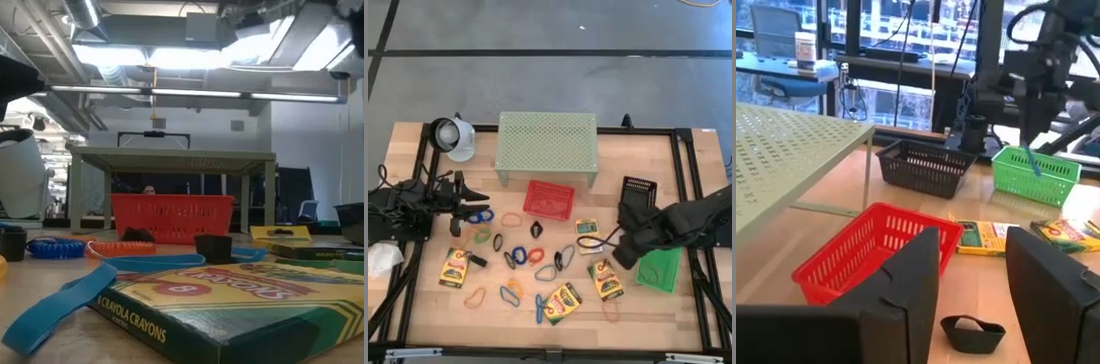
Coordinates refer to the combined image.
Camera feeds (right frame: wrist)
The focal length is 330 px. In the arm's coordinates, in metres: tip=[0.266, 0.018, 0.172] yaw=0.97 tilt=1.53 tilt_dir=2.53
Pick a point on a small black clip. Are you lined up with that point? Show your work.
Small black clip: at (974, 332)
Going straight down, the gripper lands at: (947, 360)
Error right in the image ≈ 0.042 m
Error up in the image ≈ 0.120 m
Image right, in the arm's axes = (cos(yaw), sin(yaw)) = (cos(0.97), sin(0.97)) = (0.565, 0.825)
Image up, in the arm's axes = (-sin(yaw), cos(yaw)) = (-0.825, 0.565)
Move = error right × image right + error up × image up = 0.042 × (0.565, 0.825) + 0.120 × (-0.825, 0.565) = (-0.075, 0.102) m
New position = tip + move = (0.266, 0.018) + (-0.075, 0.102) = (0.191, 0.120) m
Distance to move = √((-0.075)² + 0.102²) = 0.127 m
Lined up (within 0.02 m)? 0.127 ≥ 0.02, so no
